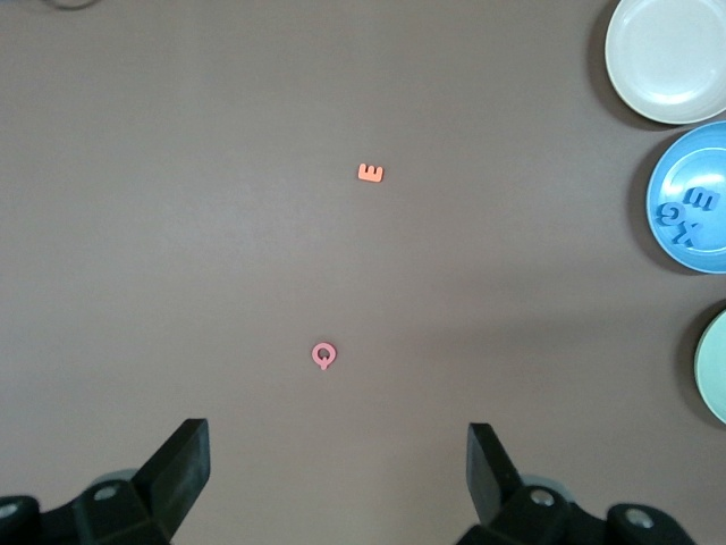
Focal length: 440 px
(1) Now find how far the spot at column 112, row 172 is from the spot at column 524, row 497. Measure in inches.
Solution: The distance is about 26.8 inches.
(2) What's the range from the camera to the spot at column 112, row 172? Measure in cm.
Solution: I'd estimate 61.9 centimetres.
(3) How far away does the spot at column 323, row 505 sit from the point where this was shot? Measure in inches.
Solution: 25.5 inches.
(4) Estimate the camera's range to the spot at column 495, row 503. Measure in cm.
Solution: 11.7 centimetres from the camera.
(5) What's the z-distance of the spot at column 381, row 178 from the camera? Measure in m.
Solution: Somewhere near 0.607 metres.
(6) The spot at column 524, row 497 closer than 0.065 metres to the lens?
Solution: no
